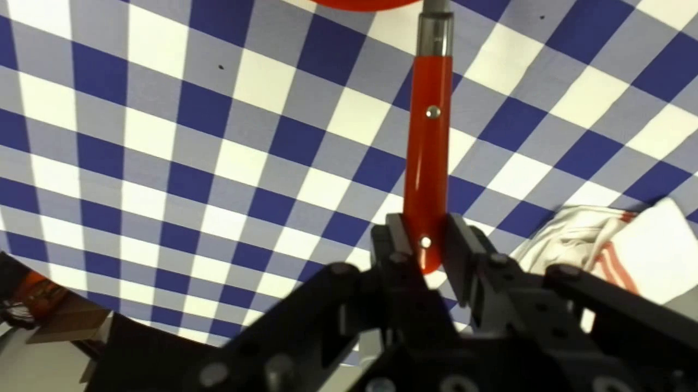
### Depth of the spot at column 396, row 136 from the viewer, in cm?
34.6

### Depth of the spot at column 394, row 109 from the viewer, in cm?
32.8

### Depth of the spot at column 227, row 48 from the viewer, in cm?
30.0

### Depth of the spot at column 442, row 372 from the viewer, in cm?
7.6

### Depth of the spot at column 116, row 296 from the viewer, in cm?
52.8

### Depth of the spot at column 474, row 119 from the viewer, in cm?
33.1

